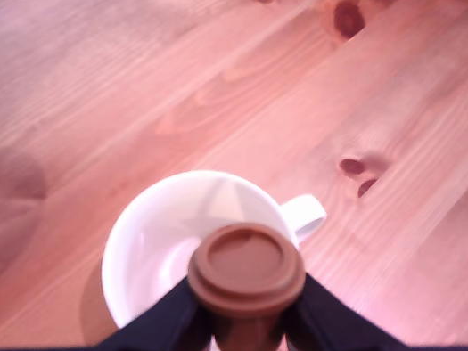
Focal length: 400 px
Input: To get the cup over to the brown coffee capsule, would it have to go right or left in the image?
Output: Right.
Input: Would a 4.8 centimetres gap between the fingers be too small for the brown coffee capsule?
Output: Nope.
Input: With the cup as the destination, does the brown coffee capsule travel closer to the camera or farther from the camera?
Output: Farther.
